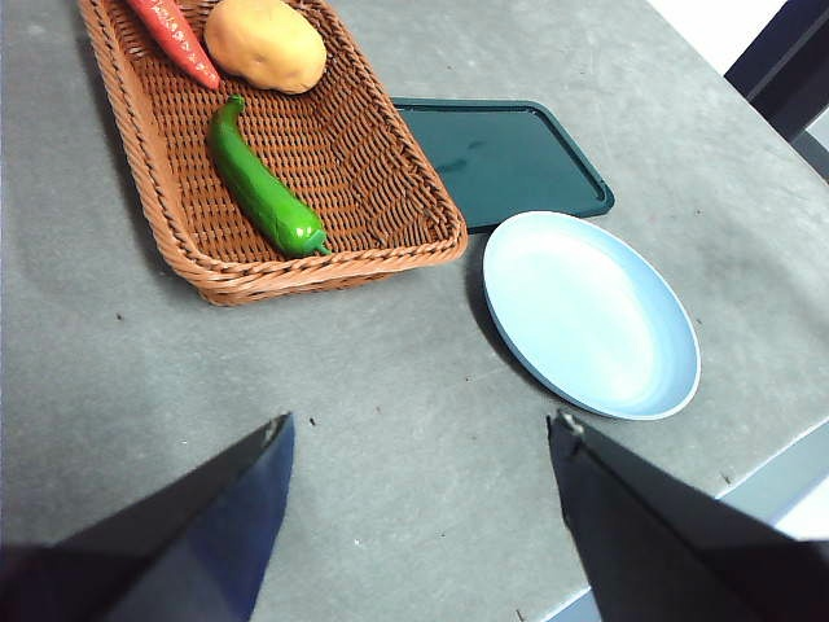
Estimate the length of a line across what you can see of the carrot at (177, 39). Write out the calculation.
Actual span ≈ 2.5 cm
Endpoints: (164, 50), (192, 29)
Apparent span = √((192 − 164)² + (50 − 29)²) = 35 px
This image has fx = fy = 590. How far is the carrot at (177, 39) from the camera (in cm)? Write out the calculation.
Depth = focal length × actual span / apparent span = 590 × 2.5 / 35 = 42.1 cm
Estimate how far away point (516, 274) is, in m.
0.490
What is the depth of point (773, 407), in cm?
52.7
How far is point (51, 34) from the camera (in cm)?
44.0
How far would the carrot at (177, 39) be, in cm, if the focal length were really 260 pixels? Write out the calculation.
Depth = focal length × actual span / apparent span = 260 × 2.5 / 35 = 18.6 cm
